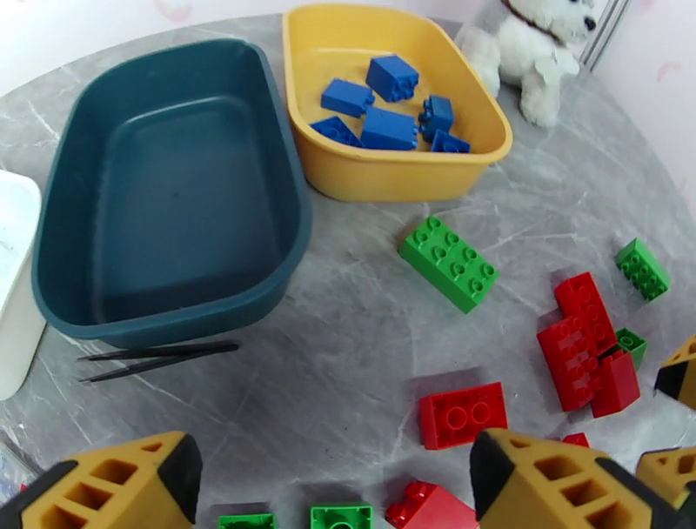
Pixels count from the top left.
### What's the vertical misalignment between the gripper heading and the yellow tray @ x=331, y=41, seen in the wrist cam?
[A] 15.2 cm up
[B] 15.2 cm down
[A]

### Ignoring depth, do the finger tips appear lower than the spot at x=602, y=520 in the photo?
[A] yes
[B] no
[B]

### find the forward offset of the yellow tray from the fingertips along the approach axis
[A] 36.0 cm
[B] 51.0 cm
[A]

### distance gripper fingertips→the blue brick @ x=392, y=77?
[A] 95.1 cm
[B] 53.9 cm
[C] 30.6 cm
[C]

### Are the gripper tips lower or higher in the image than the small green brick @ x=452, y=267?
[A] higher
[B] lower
[B]

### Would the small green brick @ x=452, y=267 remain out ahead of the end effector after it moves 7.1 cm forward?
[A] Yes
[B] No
[A]

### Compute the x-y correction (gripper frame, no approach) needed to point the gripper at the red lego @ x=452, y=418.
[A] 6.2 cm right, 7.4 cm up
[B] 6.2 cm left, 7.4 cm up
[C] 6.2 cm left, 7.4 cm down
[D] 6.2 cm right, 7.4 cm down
[D]

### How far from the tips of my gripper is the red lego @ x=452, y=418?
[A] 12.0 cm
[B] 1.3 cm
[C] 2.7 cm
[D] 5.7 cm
[A]

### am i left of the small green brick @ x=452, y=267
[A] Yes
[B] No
[A]

